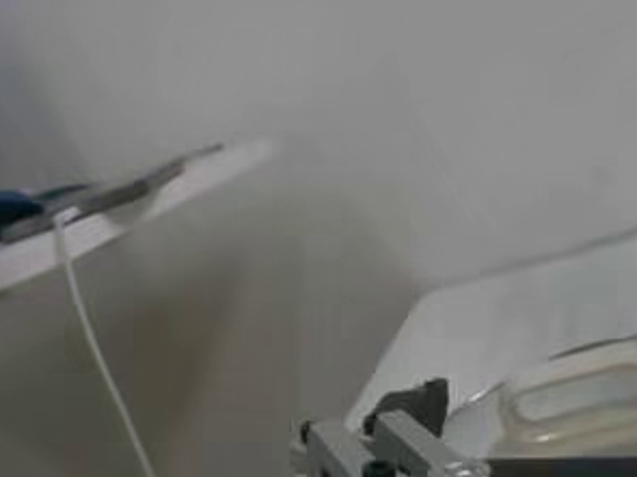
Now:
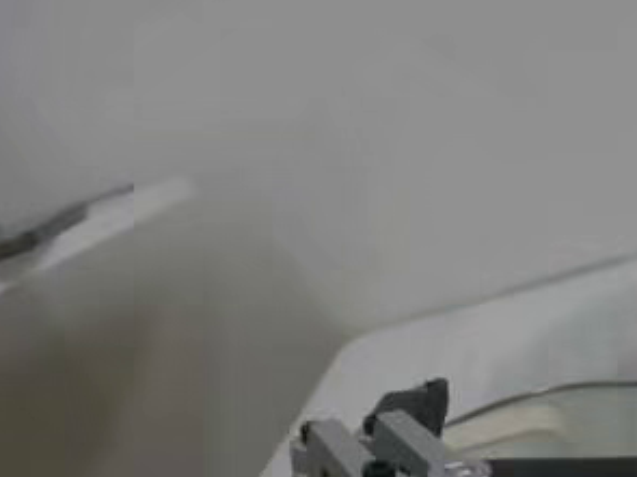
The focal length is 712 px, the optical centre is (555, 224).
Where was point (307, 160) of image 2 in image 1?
[383, 121]
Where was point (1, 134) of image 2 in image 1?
[100, 100]
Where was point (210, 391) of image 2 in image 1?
[293, 344]
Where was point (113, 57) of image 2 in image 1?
[201, 24]
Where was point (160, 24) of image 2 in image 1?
out of view
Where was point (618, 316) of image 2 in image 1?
out of view
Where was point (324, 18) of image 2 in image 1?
out of view
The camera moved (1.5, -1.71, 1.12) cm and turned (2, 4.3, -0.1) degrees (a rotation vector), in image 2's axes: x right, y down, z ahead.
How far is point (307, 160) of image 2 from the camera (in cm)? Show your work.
In image 1: (383, 121)
Lens distortion: small
With the camera's turn undone = (383, 121) rotated by (-2, -4.3, 0.1) degrees = (326, 144)
Parallax in x = 326 - 307 = 19 px
Pixels from centre = 326 - 555 = -229 px
Depth = (focal length × move right - pixels from centre × move ahead) / parallax = (712 × 1.5 - (-229) × 1.12) / 19 = (1068 - (-256.48)) / 19 = 1324.48 / 19 = 69.7 cm
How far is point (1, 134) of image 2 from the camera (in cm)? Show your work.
In image 1: (100, 100)
Lens distortion: too large to triangulate
Depth ≈ 68.3 cm
